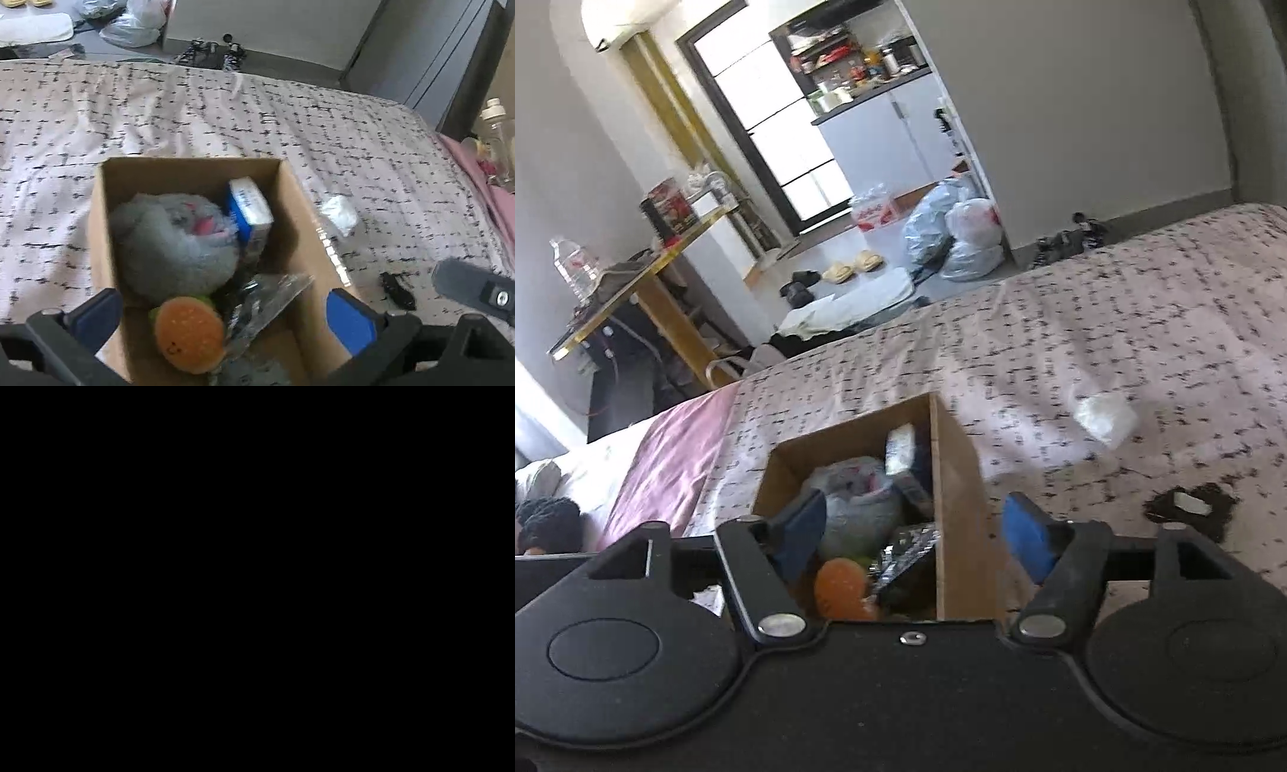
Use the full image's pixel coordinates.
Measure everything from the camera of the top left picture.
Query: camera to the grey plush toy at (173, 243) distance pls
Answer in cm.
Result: 24.3 cm
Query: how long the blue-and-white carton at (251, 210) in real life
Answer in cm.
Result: 6.9 cm
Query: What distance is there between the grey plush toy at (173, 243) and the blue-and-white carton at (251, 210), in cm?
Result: 6.8 cm
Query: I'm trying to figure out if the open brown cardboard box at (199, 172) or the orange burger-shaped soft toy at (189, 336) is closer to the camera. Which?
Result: The orange burger-shaped soft toy
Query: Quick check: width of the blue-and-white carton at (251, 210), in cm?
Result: 2.9 cm
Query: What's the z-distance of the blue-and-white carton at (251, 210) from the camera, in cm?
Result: 27.3 cm
